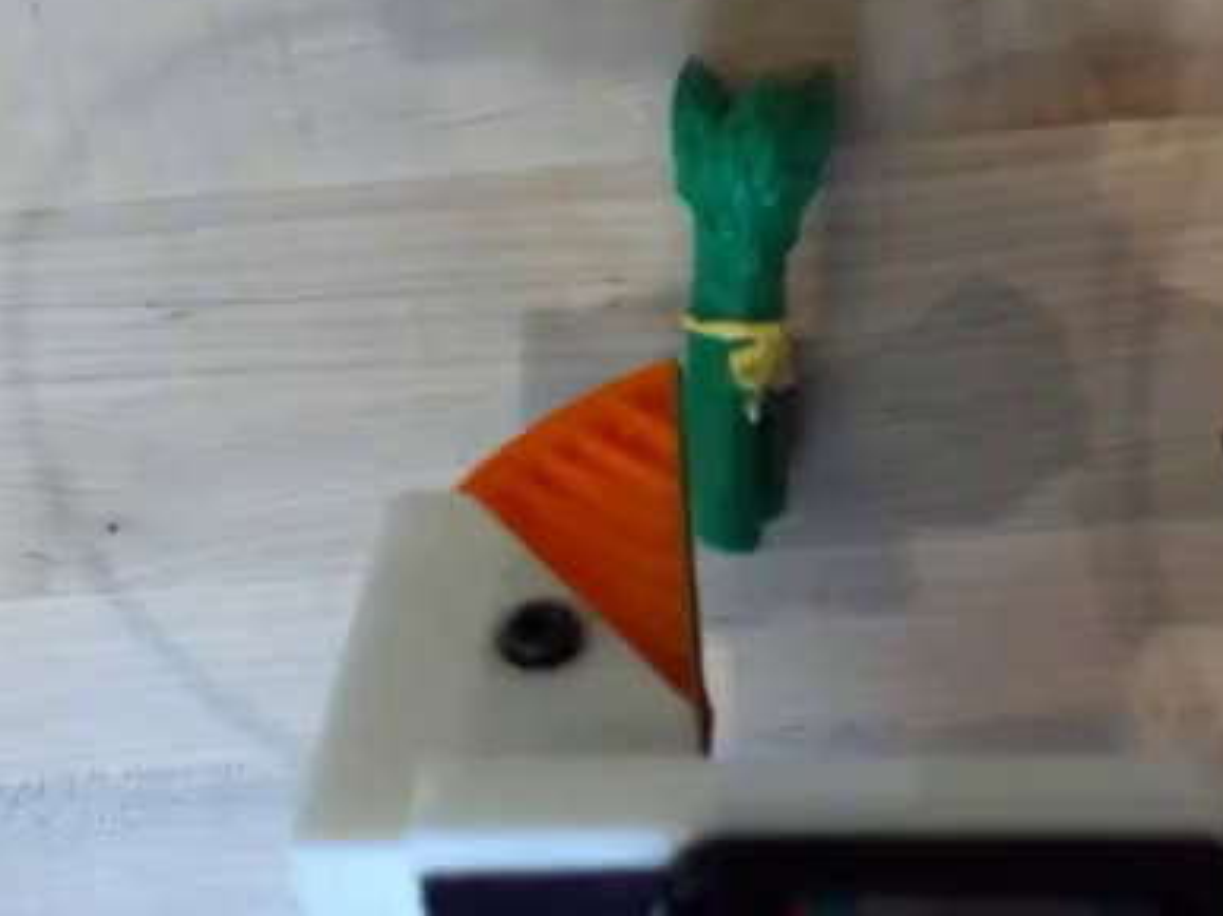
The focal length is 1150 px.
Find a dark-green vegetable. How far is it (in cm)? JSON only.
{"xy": [736, 296], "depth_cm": 23.7}
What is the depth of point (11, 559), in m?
0.275
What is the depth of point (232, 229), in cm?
25.9
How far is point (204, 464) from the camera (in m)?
0.269
